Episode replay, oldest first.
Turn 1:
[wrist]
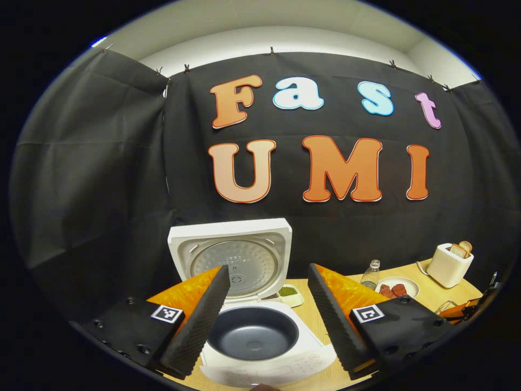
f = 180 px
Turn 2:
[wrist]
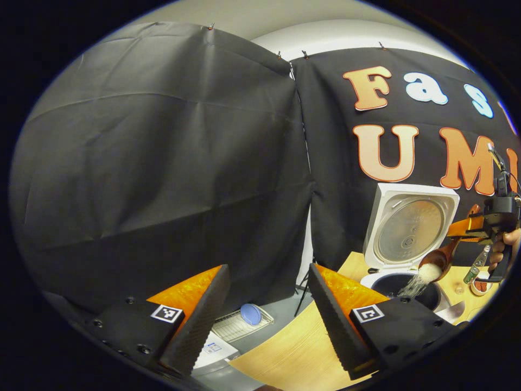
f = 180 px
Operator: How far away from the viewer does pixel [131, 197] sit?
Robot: 33.6 cm
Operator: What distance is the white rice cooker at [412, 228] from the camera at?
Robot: 28.0 cm
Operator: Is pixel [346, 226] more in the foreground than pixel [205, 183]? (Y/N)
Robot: N
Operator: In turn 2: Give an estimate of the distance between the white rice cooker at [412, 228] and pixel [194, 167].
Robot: 59.4 cm
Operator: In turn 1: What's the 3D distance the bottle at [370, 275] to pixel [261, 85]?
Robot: 98.3 cm
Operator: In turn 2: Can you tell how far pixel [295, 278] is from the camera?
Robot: 122.8 cm
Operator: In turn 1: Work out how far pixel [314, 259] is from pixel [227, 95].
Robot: 101.0 cm
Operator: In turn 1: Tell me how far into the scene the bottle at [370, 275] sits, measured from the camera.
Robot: 38.0 cm
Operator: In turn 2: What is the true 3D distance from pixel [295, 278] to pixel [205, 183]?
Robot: 116.8 cm
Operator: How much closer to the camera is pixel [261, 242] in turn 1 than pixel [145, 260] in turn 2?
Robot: 5.6 cm
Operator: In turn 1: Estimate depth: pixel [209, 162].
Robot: 84.8 cm
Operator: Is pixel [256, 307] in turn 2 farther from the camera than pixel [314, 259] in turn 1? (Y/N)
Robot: Y
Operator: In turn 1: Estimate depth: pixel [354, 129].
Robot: 59.8 cm
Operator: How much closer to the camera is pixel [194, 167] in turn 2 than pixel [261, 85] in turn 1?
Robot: 22.6 cm
